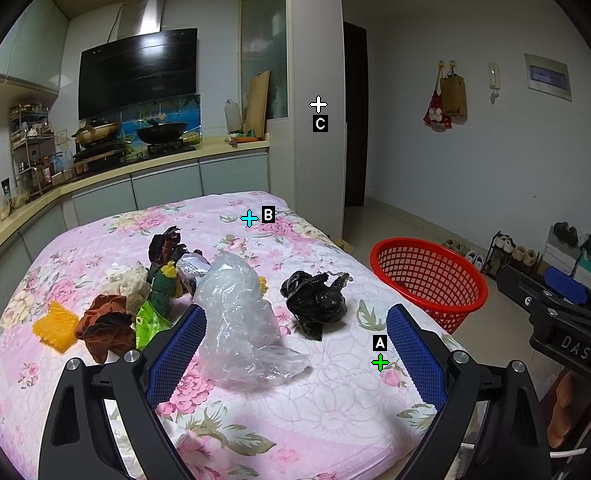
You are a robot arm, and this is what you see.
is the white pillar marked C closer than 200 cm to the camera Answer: yes
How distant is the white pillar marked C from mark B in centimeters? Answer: Just about 80.5 cm.
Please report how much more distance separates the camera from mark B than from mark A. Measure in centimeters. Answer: That's about 29.2 cm.
